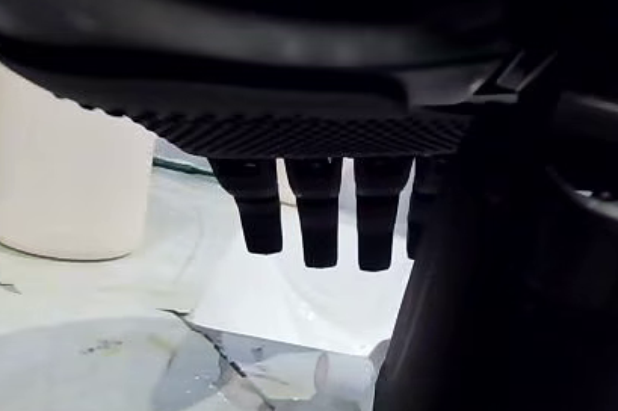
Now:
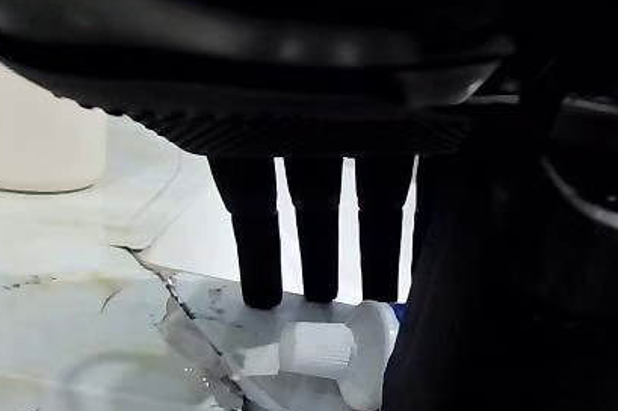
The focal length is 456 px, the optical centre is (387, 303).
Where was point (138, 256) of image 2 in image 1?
[185, 319]
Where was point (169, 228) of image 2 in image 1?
[205, 292]
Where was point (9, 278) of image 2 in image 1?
[82, 343]
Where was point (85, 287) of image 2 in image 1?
[148, 350]
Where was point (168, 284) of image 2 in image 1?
[216, 345]
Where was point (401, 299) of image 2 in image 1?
hidden
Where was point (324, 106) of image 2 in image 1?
on the gripper
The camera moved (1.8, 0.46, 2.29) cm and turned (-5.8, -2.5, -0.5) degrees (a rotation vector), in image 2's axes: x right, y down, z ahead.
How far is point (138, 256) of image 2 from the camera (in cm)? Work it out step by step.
Same point in image 1: (185, 319)
Lens distortion: small
With the camera's turn undone = (185, 319) rotated by (5.8, 2.5, 0.5) degrees = (208, 271)
Parallax in x = 208 - 138 = 70 px
Pixels from centre = 208 - 387 = -179 px
Depth = (focal length × move right - pixels from centre × move ahead) / parallax = (456 × 1.8 - (-179) × 2.29) / 70 = (820.8 - (-409.91)) / 70 = 1230.71 / 70 = 17.6 cm
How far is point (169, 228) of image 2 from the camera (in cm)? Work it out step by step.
Same point in image 1: (205, 292)
Lens distortion: small
With the camera's turn undone = (205, 292) rotated by (5.8, 2.5, 0.5) degrees = (227, 245)
Parallax in x = 227 - 169 = 58 px
Pixels from centre = 227 - 387 = -160 px
Depth = (focal length × move right - pixels from centre × move ahead) / parallax = (456 × 1.8 - (-160) × 2.29) / 58 = (820.8 - (-366.4)) / 58 = 1187.2 / 58 = 20.5 cm
